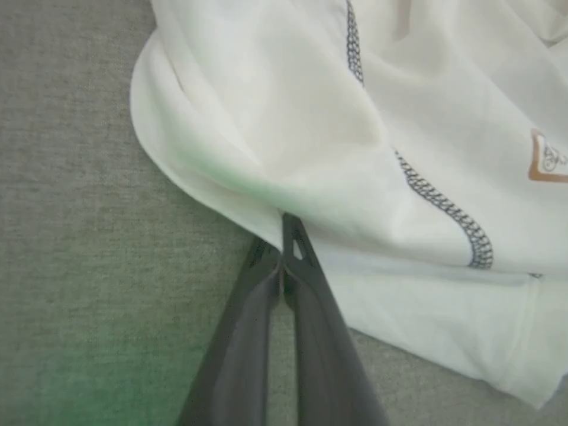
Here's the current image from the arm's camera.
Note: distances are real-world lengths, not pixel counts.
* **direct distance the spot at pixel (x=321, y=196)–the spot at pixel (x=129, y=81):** 7.6cm
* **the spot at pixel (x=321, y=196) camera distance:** 9.7cm
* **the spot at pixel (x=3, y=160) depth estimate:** 7.8cm
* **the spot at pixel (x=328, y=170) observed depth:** 9.8cm
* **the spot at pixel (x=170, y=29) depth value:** 9.8cm
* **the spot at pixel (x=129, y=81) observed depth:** 9.5cm
